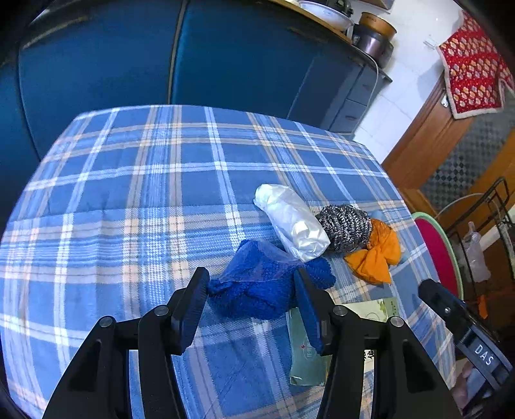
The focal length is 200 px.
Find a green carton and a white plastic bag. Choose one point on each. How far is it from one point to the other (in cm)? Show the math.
Green carton: at (306, 351), depth ≈ 9.8 cm
White plastic bag: at (291, 221), depth ≈ 13.3 cm
Offset in the image plane ≈ 7.9 cm
Depth offset = 13.3 − 9.8 = 3.5 cm
Straight-line distance = √(offset in the image plane² + depth offset²) = √(7.9² + 3.5²) = 8.6 cm
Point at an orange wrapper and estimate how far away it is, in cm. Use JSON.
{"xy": [377, 258], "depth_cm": 16.2}
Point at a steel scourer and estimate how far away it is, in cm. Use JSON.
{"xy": [344, 227], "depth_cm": 14.6}
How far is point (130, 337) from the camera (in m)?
0.060
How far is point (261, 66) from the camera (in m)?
0.451
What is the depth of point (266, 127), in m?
0.274
